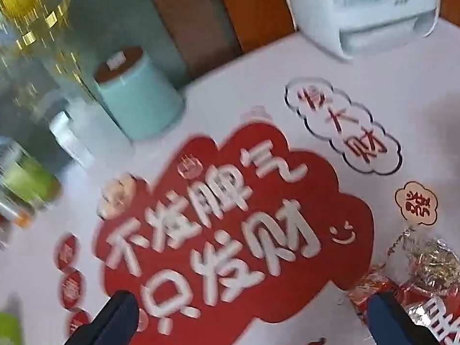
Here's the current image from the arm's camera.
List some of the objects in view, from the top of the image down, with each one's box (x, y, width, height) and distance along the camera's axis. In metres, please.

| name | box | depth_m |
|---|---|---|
| teal canister | [94, 46, 90, 94] | 0.398 |
| white plastic bottle | [50, 99, 83, 69] | 0.394 |
| red snack packet | [347, 265, 51, 59] | 0.260 |

